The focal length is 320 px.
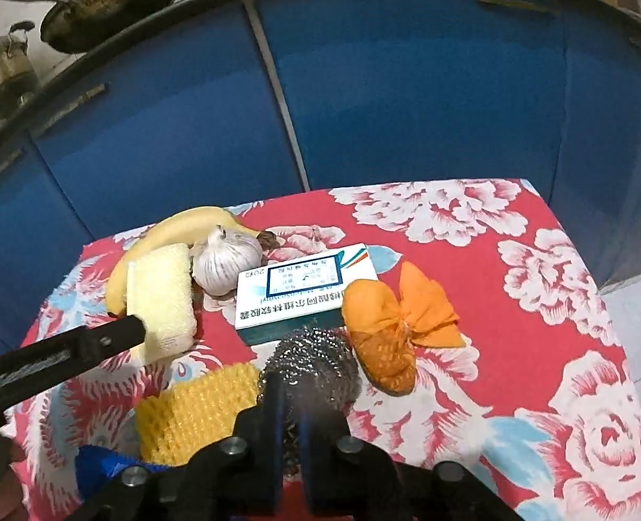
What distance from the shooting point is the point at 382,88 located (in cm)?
38.4

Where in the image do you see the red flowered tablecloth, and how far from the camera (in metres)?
(528, 318), 0.168 metres

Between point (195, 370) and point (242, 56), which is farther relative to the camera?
point (242, 56)

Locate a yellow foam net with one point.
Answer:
(198,408)

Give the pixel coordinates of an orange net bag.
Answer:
(379, 350)

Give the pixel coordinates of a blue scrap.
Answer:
(102,471)

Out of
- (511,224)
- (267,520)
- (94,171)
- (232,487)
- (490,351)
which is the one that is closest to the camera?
(232,487)

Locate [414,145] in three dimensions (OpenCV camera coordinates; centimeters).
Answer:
(13.9, -17.1, 44.2)

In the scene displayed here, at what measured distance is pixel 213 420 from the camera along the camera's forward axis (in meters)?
0.144

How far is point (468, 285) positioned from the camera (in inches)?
7.78

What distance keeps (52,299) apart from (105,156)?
0.733 feet

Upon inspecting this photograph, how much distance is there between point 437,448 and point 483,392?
0.127 feet

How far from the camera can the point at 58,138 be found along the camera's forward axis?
1.143ft

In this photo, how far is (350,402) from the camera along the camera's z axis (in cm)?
15.5

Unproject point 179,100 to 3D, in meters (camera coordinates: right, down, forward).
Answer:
(-0.179, -0.218, 0.364)

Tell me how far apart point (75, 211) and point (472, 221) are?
0.576m

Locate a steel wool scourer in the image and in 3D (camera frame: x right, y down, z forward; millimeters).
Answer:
[313,355], at (-3, 42, 137)

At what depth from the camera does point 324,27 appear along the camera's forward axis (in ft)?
1.069

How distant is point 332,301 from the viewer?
18.6cm

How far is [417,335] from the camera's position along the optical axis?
16.8 centimetres

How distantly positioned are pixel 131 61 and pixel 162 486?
1.504 ft

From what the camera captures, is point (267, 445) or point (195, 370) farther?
point (195, 370)
